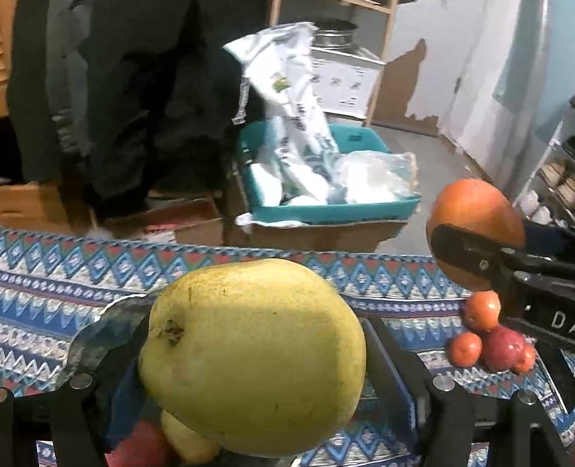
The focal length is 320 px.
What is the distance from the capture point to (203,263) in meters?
0.385

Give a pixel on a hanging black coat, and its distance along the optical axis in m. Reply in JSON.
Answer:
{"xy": [138, 41], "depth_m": 0.362}

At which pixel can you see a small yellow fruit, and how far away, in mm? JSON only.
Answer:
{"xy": [187, 443], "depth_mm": 215}

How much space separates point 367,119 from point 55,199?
83.3 centimetres

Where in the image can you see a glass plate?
(97, 330)

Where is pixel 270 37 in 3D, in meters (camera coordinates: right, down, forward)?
(-0.022, -0.319, 0.445)

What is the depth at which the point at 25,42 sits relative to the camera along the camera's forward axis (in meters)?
0.318

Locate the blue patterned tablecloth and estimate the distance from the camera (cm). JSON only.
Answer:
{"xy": [20, 309], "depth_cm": 28.5}

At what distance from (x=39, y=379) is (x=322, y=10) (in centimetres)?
112.8

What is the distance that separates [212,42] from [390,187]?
441 millimetres

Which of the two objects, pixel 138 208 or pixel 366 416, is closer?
pixel 366 416

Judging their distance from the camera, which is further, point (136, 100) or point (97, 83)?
point (136, 100)

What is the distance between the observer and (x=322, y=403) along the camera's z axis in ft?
0.260

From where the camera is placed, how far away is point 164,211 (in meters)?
0.758

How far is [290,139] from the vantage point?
0.559m

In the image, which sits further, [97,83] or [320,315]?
[97,83]

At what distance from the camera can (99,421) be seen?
58mm

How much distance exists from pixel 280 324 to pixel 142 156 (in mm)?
536

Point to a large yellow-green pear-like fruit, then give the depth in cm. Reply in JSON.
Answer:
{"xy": [257, 355], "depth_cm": 7.8}

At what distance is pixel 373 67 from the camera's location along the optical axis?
67.5cm

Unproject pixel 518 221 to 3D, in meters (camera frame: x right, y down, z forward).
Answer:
(0.132, -0.006, 0.145)

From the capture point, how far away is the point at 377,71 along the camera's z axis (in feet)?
2.247

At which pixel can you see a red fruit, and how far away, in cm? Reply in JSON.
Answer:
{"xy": [495, 340], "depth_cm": 35.2}
